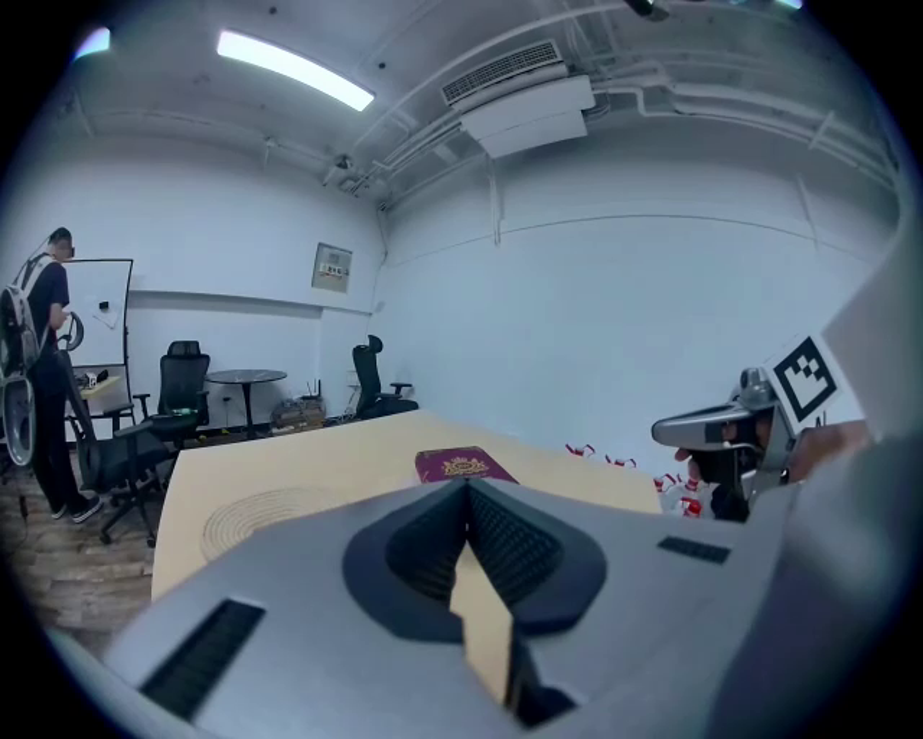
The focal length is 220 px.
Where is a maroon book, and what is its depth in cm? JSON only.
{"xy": [437, 465], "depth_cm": 41.9}
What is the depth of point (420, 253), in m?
2.277
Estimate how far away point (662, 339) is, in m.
1.050
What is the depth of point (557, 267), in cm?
143.3
